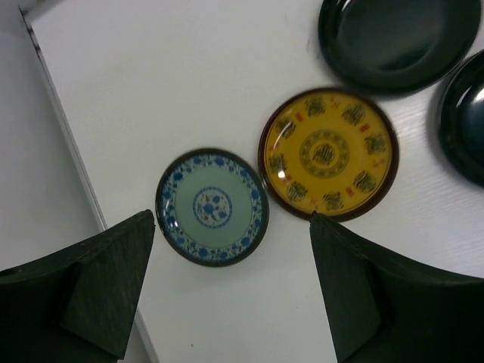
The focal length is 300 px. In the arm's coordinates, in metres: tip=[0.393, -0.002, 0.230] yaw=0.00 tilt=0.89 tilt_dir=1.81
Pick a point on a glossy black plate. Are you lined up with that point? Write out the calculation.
Glossy black plate: at (387, 47)
Going straight down, the gripper lands at: (290, 194)
Error right in the image ≈ 0.106 m
Error up in the image ≈ 0.157 m
Image right, in the arm's axes = (cos(yaw), sin(yaw)) = (cos(0.00), sin(0.00)) = (1.000, 0.000)
Image up, in the arm's axes = (-sin(yaw), cos(yaw)) = (0.000, 1.000)
Move = error right × image right + error up × image up = 0.106 × (1.000, 0.000) + 0.157 × (0.000, 1.000) = (0.106, 0.157) m
Target = tip + move = (0.393, -0.002) + (0.106, 0.157) = (0.499, 0.155) m
Length of the move = √(0.106² + 0.157²) = 0.189 m
Lined up (within 0.02 m)? 0.189 ≥ 0.02, so no
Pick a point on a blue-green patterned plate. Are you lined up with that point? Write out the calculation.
Blue-green patterned plate: at (212, 207)
Going straight down, the gripper lands at: (290, 194)
Error right in the image ≈ -0.099 m
Error up in the image ≈ -0.017 m
Image right, in the arm's axes = (cos(yaw), sin(yaw)) = (cos(0.00), sin(0.00)) = (1.000, 0.000)
Image up, in the arm's axes = (-sin(yaw), cos(yaw)) = (0.000, 1.000)
Move = error right × image right + error up × image up = -0.099 × (1.000, 0.000) + (-0.017) × (0.000, 1.000) = (-0.099, -0.017) m
Target = tip + move = (0.393, -0.002) + (-0.099, -0.017) = (0.294, -0.019) m
Length of the move = √((-0.099)² + (-0.017)²) = 0.100 m
Lined up (within 0.02 m)? 0.100 ≥ 0.02, so no
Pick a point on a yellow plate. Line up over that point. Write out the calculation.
Yellow plate: at (328, 147)
Going straight down, the gripper lands at: (290, 194)
Error right in the image ≈ 0.044 m
Error up in the image ≈ 0.054 m
Image right, in the arm's axes = (cos(yaw), sin(yaw)) = (cos(0.00), sin(0.00)) = (1.000, 0.000)
Image up, in the arm's axes = (-sin(yaw), cos(yaw)) = (0.000, 1.000)
Move = error right × image right + error up × image up = 0.044 × (1.000, 0.000) + 0.054 × (0.000, 1.000) = (0.044, 0.054) m
Target = tip + move = (0.393, -0.002) + (0.044, 0.054) = (0.437, 0.052) m
Length of the move = √(0.044² + 0.054²) = 0.070 m
Lined up to begin with (within 0.02 m)? 0.070 ≥ 0.02, so no
